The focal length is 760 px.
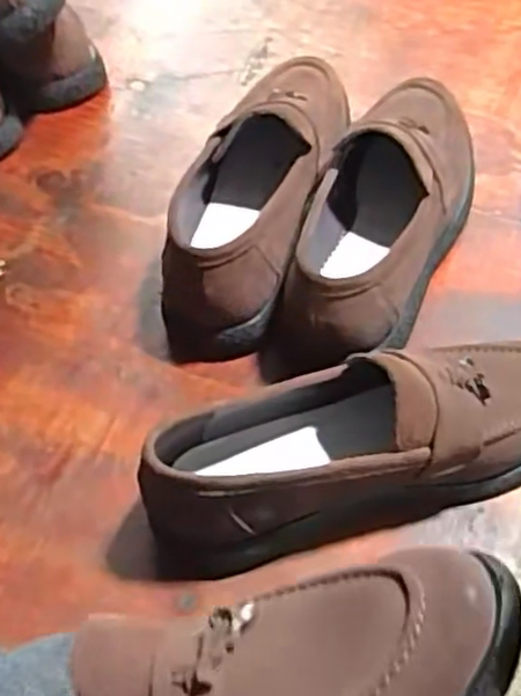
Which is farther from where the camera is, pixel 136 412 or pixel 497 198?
pixel 497 198

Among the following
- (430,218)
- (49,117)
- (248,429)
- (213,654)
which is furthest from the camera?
(49,117)

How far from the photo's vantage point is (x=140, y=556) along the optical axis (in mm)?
441

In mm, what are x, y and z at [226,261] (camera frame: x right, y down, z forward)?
(-18, -50, 475)

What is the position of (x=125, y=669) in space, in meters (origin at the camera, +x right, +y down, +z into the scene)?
(-0.048, 0.116, 0.271)

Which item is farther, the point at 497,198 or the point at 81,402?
the point at 497,198

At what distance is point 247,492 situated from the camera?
38.3cm

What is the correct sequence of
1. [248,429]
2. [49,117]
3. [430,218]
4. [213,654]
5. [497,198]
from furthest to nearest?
[49,117] > [497,198] > [430,218] > [248,429] > [213,654]

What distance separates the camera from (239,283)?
488 millimetres

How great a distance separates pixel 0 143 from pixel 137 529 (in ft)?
1.156

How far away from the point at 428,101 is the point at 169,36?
271 millimetres

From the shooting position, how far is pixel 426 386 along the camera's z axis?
39.5 cm

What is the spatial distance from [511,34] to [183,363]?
0.437 m

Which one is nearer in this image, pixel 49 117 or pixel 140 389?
pixel 140 389

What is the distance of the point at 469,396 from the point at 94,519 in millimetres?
228

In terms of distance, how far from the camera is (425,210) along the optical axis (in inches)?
19.89

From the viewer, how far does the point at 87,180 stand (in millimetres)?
642

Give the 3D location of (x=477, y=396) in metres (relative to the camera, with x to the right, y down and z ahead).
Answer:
(0.121, 0.027, 0.414)

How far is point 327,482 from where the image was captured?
1.281 ft

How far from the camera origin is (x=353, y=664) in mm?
252

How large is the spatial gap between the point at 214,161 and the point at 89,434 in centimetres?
21.1

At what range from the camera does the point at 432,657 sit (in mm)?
240

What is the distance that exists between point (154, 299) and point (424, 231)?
197mm
